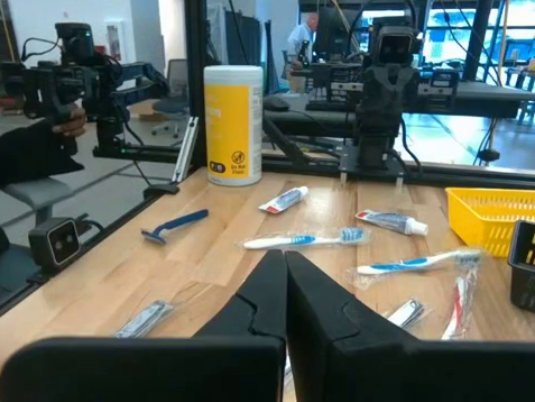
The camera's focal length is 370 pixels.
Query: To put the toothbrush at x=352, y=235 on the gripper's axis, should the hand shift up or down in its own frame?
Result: In the end effector's frame, the vertical direction toward the toothbrush at x=352, y=235 is down.
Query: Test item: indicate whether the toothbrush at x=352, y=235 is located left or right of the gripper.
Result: To grasp the toothbrush at x=352, y=235, the jaws have to slide right.
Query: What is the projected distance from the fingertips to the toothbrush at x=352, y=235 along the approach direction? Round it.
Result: The axial distance from the jaws to the toothbrush at x=352, y=235 is 34 cm.
